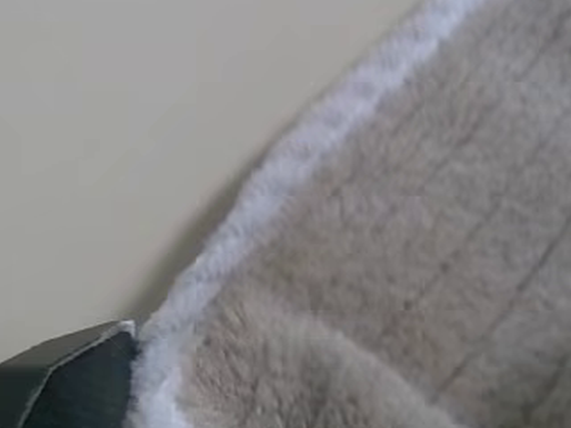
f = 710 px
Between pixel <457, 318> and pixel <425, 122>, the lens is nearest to pixel <457, 318>.
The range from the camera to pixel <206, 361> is 9.8cm.
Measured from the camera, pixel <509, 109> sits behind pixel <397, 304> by 2.3cm.
